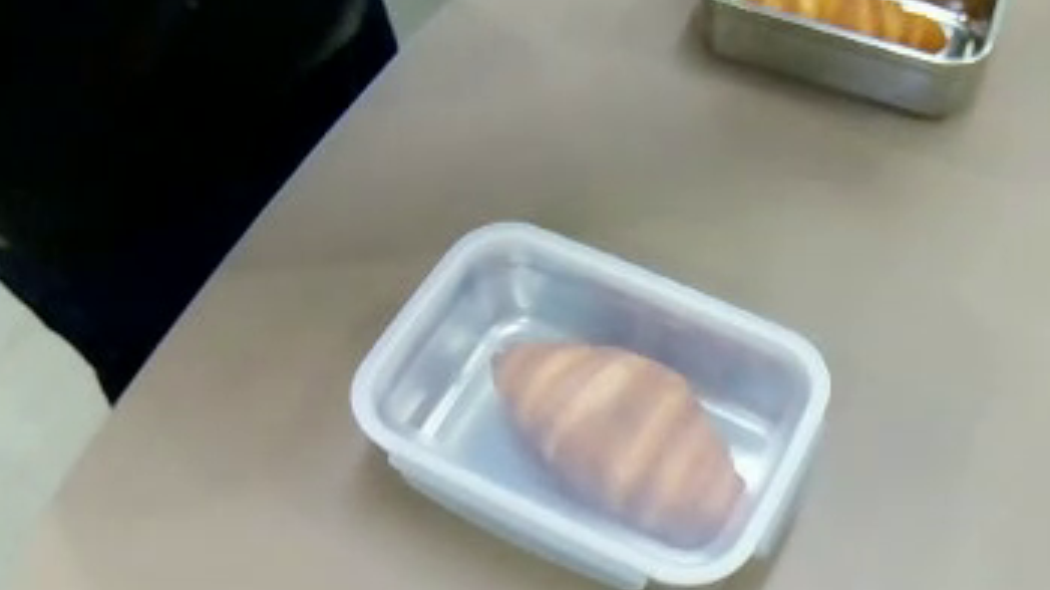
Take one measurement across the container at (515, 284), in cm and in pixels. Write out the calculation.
True span ≈ 19.9 cm
Edge pixels: (390, 325), (796, 499)
Span in pixels = √((796 - 390)² + (499 - 325)²) = 442 px
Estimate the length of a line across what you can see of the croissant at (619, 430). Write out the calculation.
True span ≈ 7.1 cm
Edge pixels: (566, 485), (676, 374)
Span in pixels = √((676 - 566)² + (485 - 374)²) = 156 px
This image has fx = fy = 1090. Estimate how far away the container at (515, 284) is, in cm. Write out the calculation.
Distance = focal length × true span / span in pixels = 1090 × 19.9 / 442 = 49.1 cm
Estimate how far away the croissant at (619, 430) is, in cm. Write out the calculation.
Distance = focal length × true span / span in pixels = 1090 × 7.1 / 156 = 49.6 cm
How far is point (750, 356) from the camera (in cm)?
49.4
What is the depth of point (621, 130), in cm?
62.6
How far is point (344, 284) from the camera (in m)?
0.56
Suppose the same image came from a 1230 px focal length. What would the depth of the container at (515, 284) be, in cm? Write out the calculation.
Distance = focal length × true span / span in pixels = 1230 × 19.9 / 442 = 55.4 cm
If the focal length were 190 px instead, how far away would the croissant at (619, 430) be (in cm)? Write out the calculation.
Distance = focal length × true span / span in pixels = 190 × 7.1 / 156 = 8.6 cm
